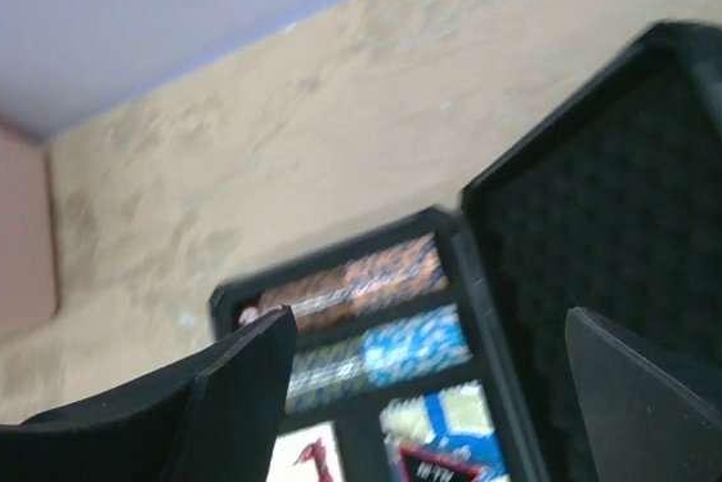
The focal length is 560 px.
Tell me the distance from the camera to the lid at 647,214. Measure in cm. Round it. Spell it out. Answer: twenty-eight centimetres
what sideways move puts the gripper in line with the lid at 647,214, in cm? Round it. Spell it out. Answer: right eleven centimetres
